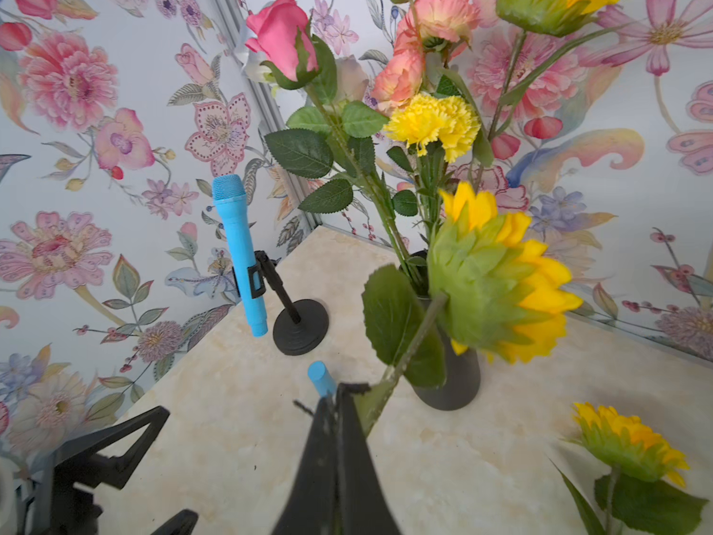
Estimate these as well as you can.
A vertical line sweeps across the photo from left to right. Which does it reach last, the sunflower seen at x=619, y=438 or the black vase?
The sunflower.

The arm must reach the sunflower, starting from the black vase; which direction across the image is that, right or left?
Right.

